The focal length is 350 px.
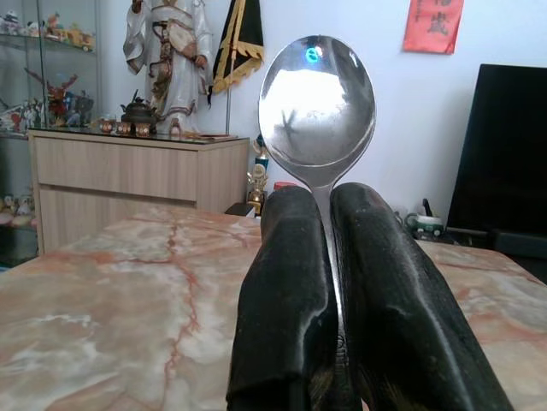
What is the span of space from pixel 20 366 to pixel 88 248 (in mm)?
281

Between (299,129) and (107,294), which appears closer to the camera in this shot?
(299,129)

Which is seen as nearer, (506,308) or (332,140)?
(332,140)

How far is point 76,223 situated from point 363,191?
107.9cm

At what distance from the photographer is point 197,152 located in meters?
1.058

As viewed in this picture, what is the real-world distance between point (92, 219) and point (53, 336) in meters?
0.720

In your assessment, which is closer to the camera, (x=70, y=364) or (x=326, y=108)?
(x=326, y=108)

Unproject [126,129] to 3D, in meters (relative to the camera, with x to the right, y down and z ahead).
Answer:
(-0.483, -0.241, 1.123)

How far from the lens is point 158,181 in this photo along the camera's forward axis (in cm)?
105.8

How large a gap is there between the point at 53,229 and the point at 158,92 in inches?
27.37

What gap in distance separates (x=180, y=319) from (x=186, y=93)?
1.210 meters

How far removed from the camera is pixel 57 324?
13.81 inches

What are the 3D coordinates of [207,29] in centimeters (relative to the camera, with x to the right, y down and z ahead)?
(-28.1, -72.6, 143.2)

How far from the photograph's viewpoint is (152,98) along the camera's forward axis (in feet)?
4.641

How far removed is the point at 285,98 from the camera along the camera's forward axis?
0.391ft

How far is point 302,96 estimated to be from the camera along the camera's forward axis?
4.64 inches

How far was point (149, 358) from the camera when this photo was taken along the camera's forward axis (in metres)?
0.318

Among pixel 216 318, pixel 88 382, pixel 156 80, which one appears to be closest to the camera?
pixel 88 382

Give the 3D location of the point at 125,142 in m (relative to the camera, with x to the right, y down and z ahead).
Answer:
(-0.409, -0.166, 0.941)

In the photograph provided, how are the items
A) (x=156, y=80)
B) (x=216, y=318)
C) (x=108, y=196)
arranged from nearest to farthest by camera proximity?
(x=216, y=318) < (x=108, y=196) < (x=156, y=80)

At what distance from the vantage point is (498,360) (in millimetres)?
370

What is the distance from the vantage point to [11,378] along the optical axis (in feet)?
0.910

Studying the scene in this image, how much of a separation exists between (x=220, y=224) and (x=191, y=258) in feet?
0.719
